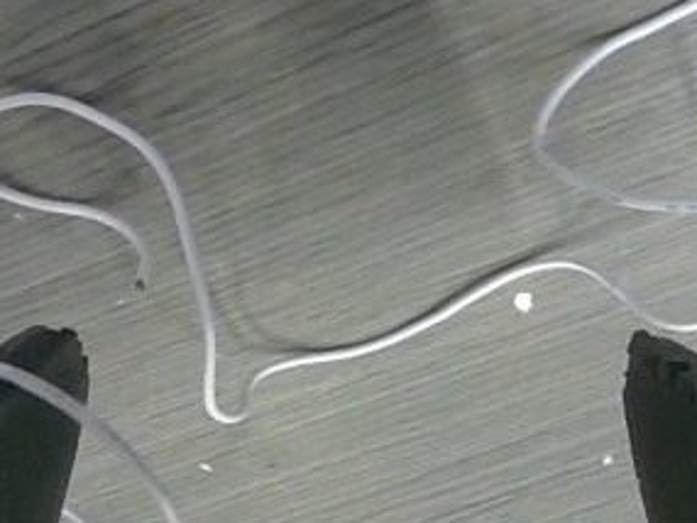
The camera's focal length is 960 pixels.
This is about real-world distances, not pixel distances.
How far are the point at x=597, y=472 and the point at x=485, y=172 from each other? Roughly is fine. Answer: around 10 cm
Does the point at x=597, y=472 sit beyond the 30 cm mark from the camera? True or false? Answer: false
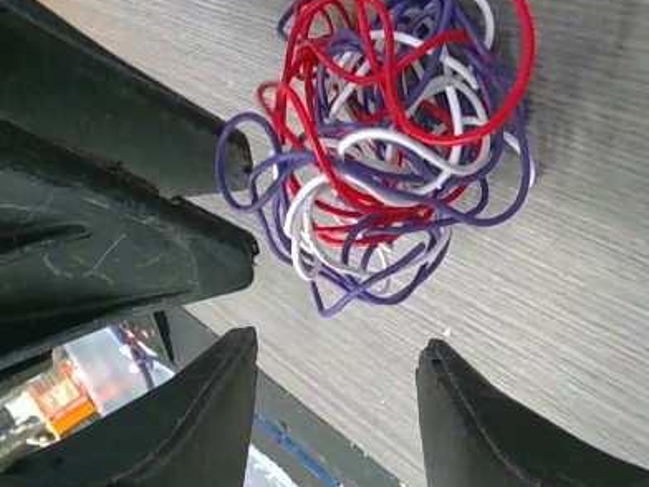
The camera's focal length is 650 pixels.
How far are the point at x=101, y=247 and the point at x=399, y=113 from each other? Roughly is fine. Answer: around 7 cm
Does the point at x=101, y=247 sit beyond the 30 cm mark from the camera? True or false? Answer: false
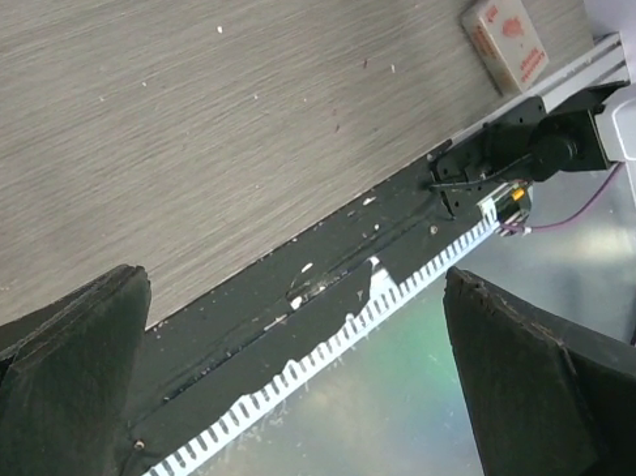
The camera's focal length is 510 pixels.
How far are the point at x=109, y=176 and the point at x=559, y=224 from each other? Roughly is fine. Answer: around 56 cm
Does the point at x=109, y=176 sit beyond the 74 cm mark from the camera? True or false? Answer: false
